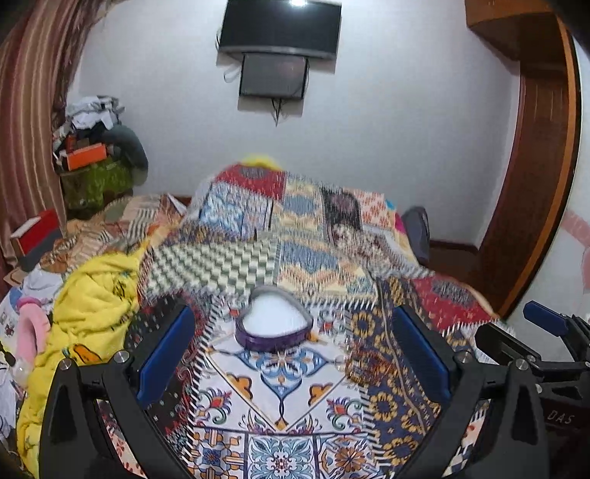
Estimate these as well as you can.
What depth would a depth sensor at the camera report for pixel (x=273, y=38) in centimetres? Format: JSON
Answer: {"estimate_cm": 104.1}
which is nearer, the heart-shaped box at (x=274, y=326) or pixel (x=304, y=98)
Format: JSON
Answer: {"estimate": "heart-shaped box at (x=274, y=326)"}
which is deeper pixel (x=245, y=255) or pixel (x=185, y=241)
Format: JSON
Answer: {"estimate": "pixel (x=185, y=241)"}
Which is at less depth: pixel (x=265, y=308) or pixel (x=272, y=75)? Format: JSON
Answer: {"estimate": "pixel (x=265, y=308)"}
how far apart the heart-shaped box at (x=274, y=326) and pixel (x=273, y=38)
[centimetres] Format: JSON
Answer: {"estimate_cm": 153.2}
